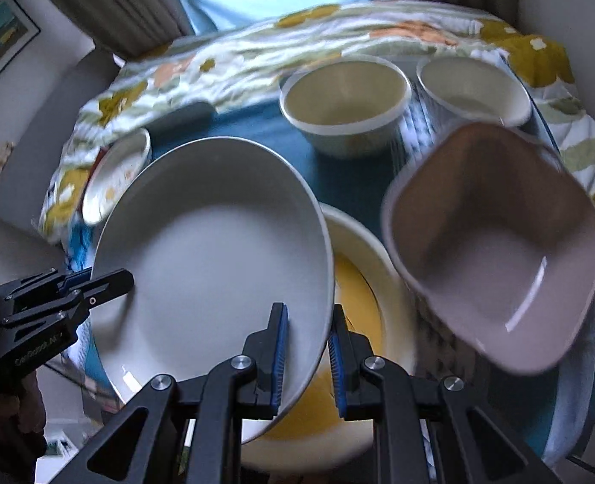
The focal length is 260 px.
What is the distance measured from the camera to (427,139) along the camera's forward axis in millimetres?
220

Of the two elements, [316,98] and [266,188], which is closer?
[266,188]

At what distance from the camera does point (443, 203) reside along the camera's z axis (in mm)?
167

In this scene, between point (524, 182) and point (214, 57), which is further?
point (214, 57)

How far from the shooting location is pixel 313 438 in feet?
0.483

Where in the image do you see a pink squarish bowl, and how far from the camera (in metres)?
(500,245), 0.157 metres

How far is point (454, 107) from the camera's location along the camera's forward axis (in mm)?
201

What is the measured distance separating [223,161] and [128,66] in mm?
1498

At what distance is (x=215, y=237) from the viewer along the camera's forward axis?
0.512 feet

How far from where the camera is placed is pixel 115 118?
797 mm

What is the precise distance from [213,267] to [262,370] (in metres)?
0.089

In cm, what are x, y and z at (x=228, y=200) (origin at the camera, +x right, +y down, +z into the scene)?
(-4.3, -2.6, 15.7)

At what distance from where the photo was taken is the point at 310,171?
0.808ft

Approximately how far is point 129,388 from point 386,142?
27.4 centimetres

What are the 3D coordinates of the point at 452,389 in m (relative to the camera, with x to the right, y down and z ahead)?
(0.046, 0.044, 0.059)

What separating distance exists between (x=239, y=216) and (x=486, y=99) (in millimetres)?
258

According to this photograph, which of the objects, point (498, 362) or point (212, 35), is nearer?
point (498, 362)

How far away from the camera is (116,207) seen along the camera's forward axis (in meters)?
0.163
